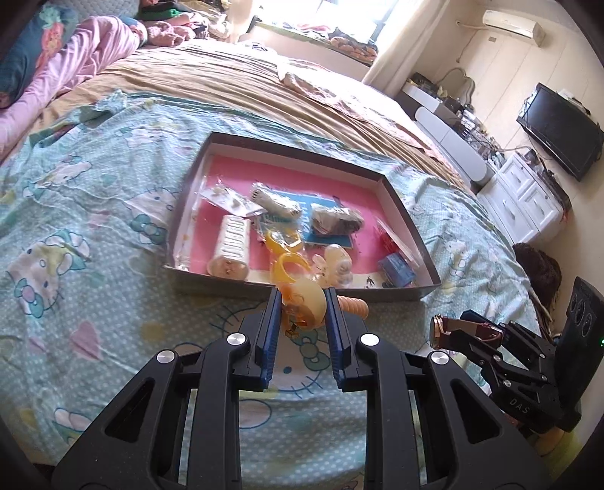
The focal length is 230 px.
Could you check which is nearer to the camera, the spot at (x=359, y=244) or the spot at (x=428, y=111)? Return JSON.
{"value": "spot at (x=359, y=244)"}
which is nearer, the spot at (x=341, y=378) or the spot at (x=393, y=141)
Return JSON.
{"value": "spot at (x=341, y=378)"}
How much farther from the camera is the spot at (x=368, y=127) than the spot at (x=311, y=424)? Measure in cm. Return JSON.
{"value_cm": 51.1}
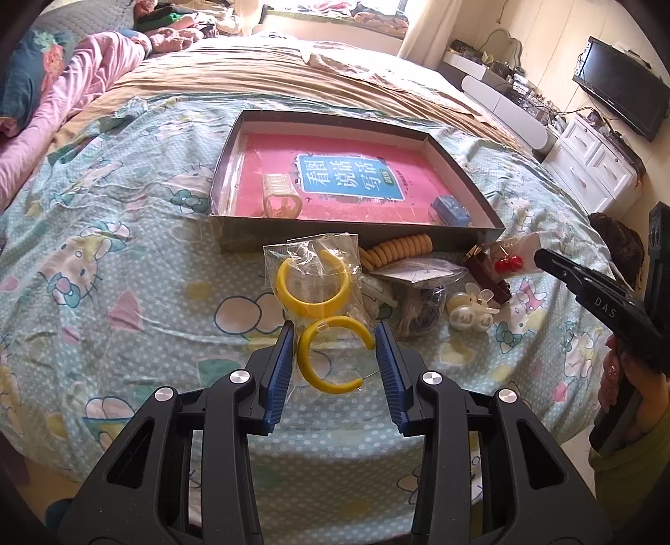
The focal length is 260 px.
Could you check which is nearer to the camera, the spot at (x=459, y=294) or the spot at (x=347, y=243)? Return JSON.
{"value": "spot at (x=347, y=243)"}
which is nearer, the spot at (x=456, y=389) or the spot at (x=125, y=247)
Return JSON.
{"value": "spot at (x=456, y=389)"}
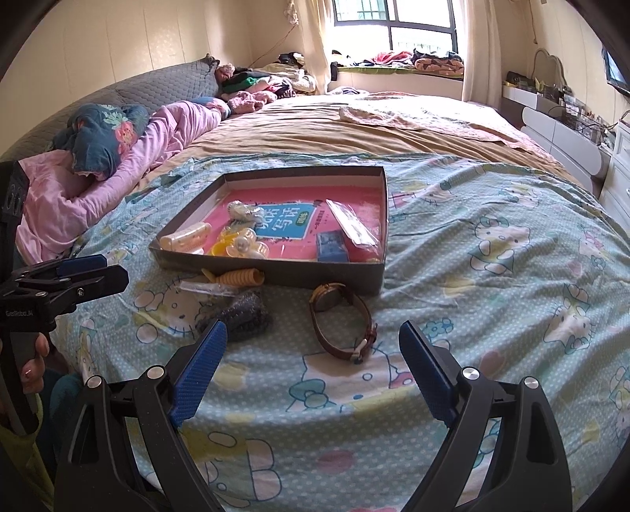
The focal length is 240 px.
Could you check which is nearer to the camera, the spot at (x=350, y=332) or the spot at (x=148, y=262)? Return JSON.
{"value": "spot at (x=350, y=332)"}
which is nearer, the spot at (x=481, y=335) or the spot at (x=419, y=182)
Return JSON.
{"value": "spot at (x=481, y=335)"}
